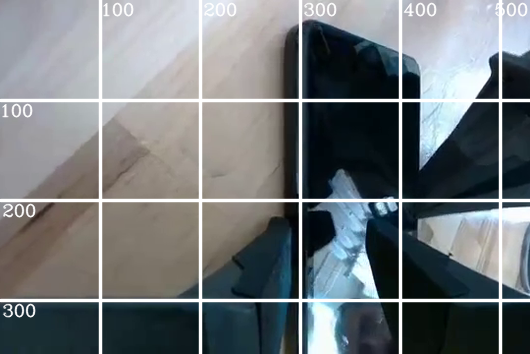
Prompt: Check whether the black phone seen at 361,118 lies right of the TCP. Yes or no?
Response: Yes

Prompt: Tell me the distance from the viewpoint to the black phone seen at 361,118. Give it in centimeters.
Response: 11.5 centimetres

